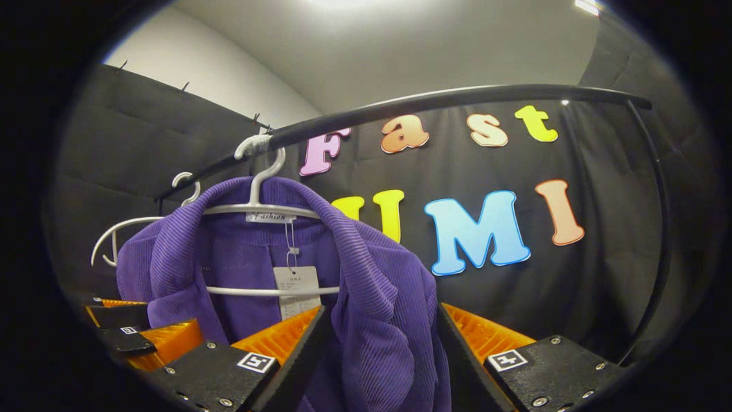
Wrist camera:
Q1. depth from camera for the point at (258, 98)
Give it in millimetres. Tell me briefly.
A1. The camera sees the point at (258, 98) at a depth of 1603 millimetres.

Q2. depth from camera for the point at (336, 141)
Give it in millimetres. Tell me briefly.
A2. The camera sees the point at (336, 141) at a depth of 1131 millimetres.

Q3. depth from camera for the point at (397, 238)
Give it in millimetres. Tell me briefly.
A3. The camera sees the point at (397, 238) at a depth of 862 millimetres.

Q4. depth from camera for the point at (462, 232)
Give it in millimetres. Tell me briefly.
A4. The camera sees the point at (462, 232) at a depth of 742 millimetres.

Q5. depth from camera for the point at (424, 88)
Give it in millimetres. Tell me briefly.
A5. The camera sees the point at (424, 88) at a depth of 2259 millimetres.

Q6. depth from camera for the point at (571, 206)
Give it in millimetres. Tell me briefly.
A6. The camera sees the point at (571, 206) at a depth of 602 millimetres.

